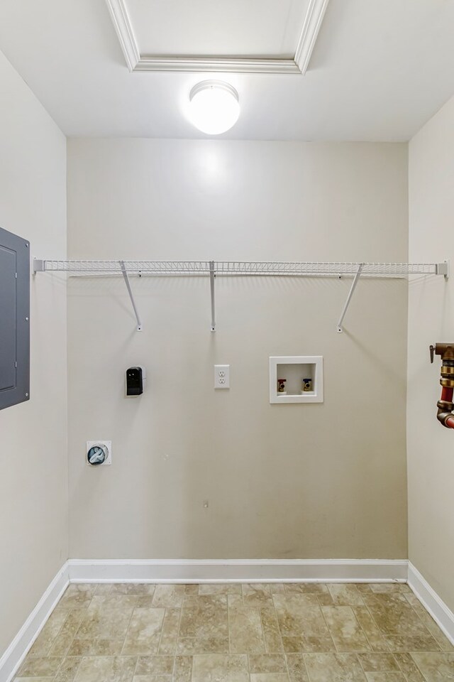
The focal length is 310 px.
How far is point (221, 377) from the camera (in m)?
1.668
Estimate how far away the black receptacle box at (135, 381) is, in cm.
157.8
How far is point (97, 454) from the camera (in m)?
1.646
